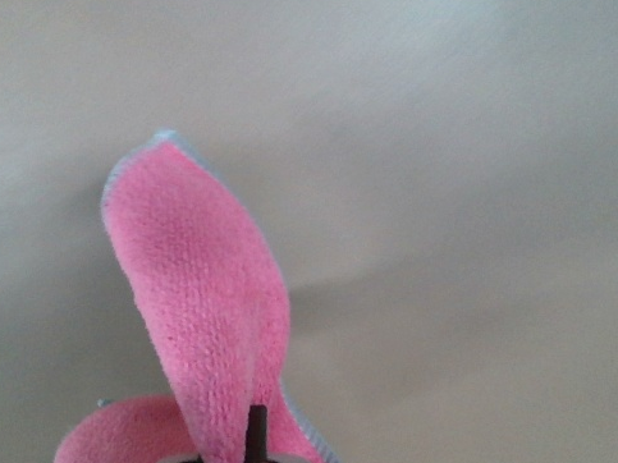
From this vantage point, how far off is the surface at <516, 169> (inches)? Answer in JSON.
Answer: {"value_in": 11.9}
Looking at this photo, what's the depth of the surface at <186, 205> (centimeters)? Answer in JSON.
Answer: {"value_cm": 14.9}
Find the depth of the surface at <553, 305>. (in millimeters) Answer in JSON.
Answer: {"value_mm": 325}
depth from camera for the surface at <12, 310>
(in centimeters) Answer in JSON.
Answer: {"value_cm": 29.0}
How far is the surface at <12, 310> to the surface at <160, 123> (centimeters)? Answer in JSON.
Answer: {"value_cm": 14.9}
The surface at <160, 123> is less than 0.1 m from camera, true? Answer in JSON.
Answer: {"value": false}
